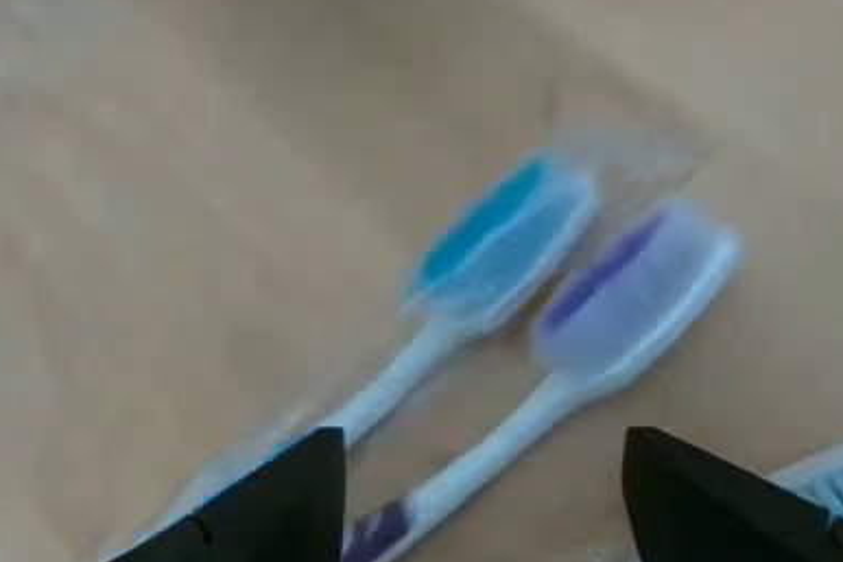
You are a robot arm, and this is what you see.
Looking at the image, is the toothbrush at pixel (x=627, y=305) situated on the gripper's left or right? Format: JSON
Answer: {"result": "right"}
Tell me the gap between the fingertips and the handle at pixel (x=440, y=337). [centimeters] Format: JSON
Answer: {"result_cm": 2.5}
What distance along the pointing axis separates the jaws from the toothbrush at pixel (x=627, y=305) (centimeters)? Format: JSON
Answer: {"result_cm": 1.2}
